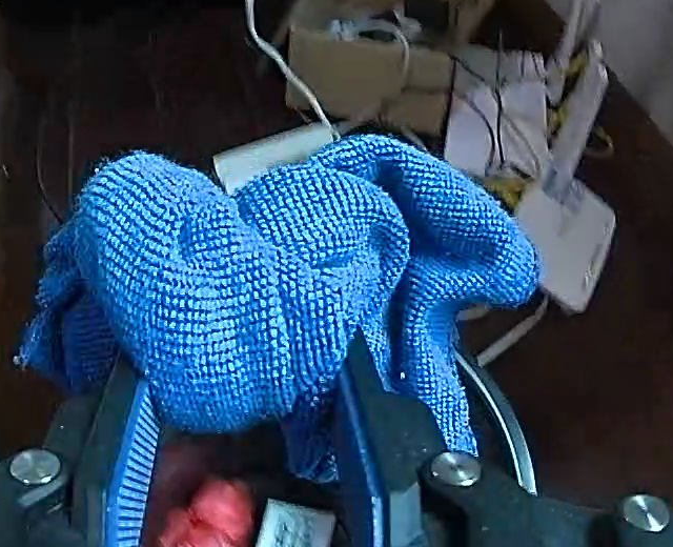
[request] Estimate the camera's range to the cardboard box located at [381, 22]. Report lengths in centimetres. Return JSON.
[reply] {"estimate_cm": 81.4}
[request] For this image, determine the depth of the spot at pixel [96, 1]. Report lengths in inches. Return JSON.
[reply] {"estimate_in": 37.0}
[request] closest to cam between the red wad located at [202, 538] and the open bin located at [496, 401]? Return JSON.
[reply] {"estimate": "open bin"}
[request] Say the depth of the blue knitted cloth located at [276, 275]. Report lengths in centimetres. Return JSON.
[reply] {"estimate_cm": 10.1}
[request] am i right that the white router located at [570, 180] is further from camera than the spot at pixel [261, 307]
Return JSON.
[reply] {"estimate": true}
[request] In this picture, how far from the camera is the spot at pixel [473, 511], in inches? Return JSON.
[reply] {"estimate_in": 3.0}
